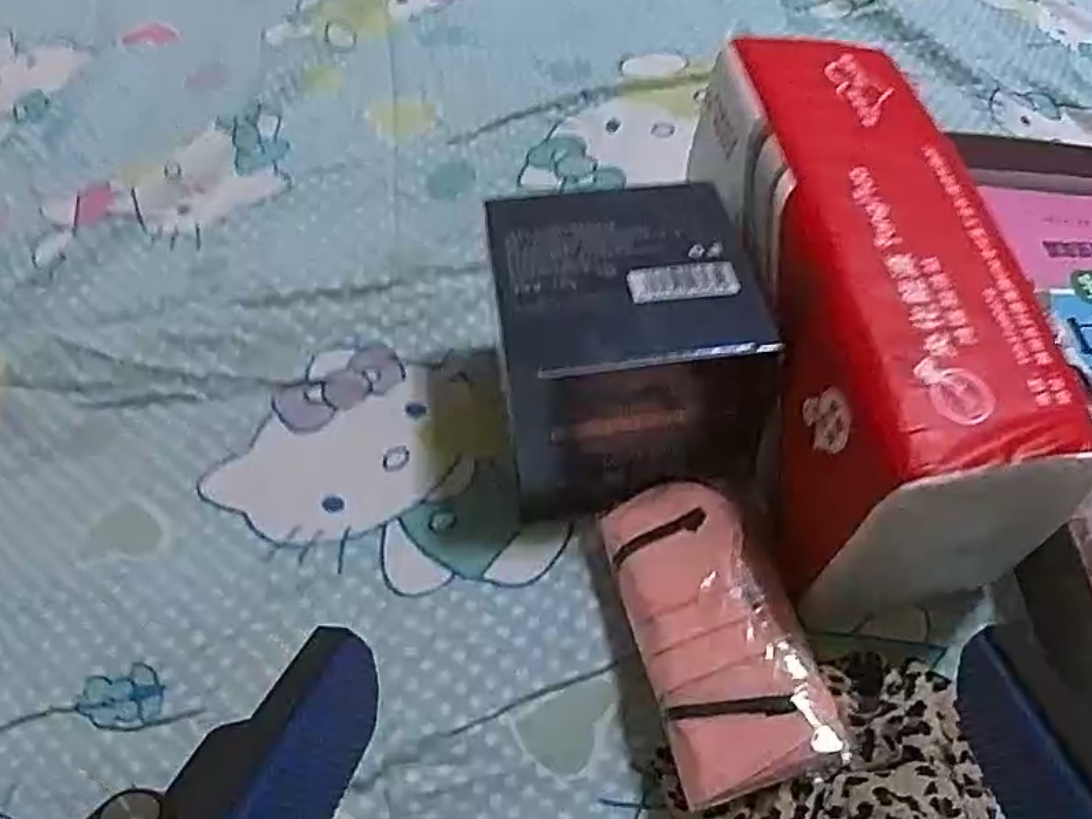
Q: As a diptych made by cutting this image in two, which panel omits the pink pouch, right or left?
A: left
Q: Moving the pink pouch the greatest distance sideways to touch a side border, which border, right or left, would it touch?
A: left
